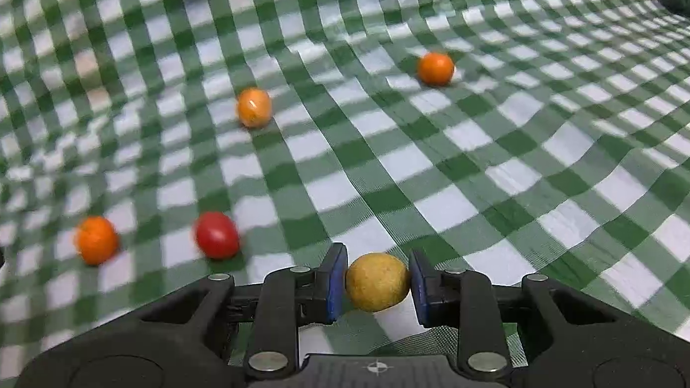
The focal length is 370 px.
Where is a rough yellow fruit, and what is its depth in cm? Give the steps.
Location: (377, 278)
Edge pixels: (367, 253), (387, 308)
Size in the image = √((387 − 367)² + (308 − 253)²) = 59 px
Real size ≈ 2.1 cm
Distance from the camera = focal length × real size / size in the image = 370 × 2.1 / 59 = 13.2 cm
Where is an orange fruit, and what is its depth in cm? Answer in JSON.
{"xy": [96, 238], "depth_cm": 21.7}
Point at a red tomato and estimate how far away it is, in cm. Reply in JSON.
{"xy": [214, 231], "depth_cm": 21.7}
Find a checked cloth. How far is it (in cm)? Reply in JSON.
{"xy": [598, 144], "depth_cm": 25.7}
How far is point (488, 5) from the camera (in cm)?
57.7
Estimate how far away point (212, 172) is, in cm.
29.4
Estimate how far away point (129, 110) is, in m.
0.41
